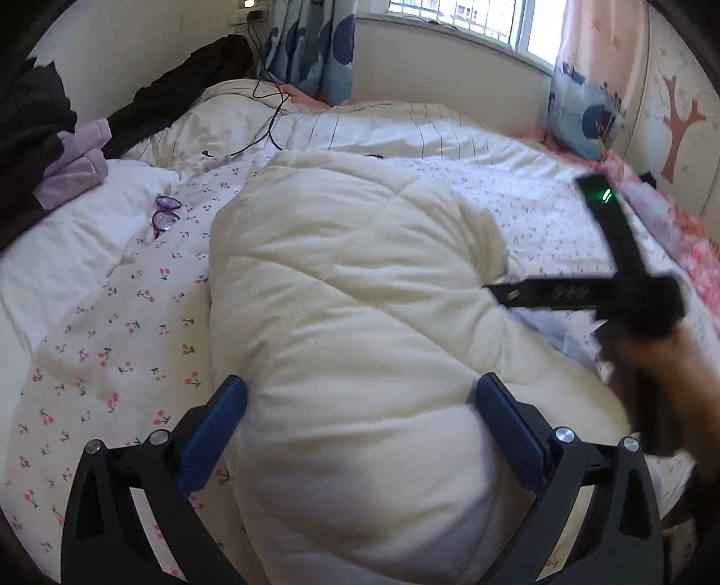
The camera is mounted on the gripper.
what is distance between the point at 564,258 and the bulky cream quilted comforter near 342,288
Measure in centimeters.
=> 43.3 centimeters
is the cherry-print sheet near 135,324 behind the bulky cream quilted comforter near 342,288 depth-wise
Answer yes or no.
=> yes
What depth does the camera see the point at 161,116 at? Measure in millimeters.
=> 443 millimeters
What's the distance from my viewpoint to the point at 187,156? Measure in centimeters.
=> 47.0 centimeters
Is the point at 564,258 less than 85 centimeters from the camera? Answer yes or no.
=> yes
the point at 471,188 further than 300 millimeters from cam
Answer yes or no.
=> yes
